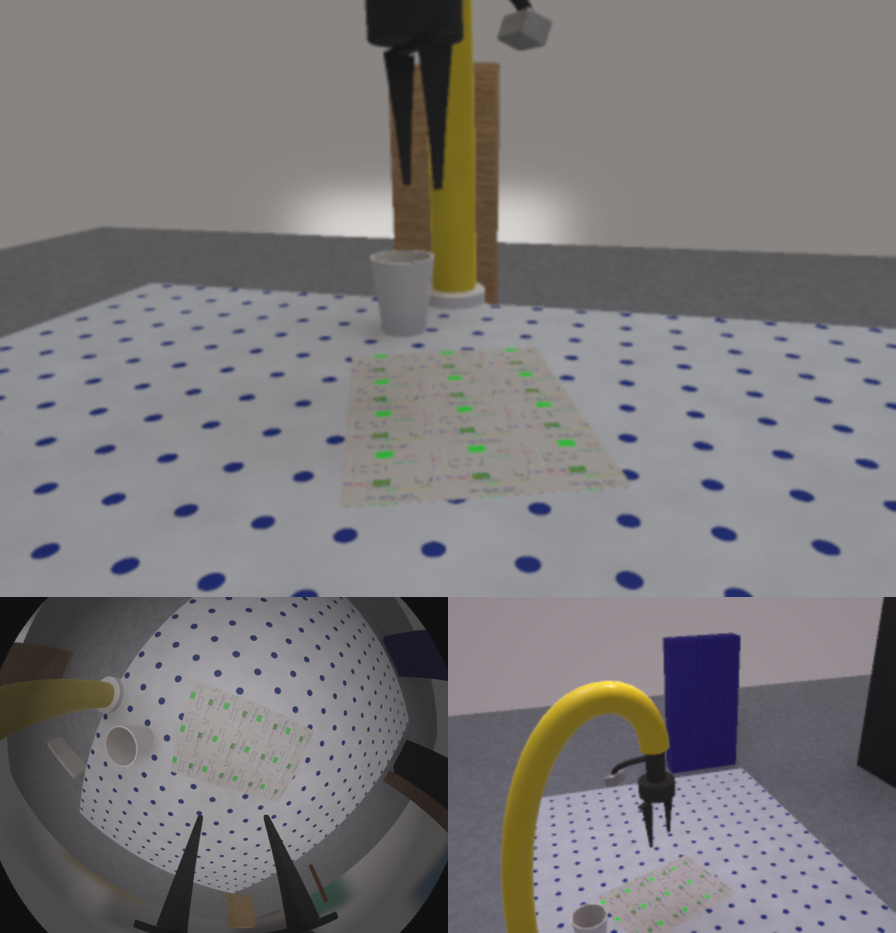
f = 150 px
The real-world distance between the cup at (x=125, y=743) and the surface at (x=189, y=735) is approximately 145 mm.
The camera is separated from the surface at (x=210, y=615) by 216 mm.
The cup at (x=125, y=743) appears at a camera distance of 280 mm.
Measured from the camera, the surface at (x=316, y=643) is 235 mm away.
Comparing the surface at (x=291, y=828) and the surface at (x=189, y=735), the more distant object is the surface at (x=291, y=828).
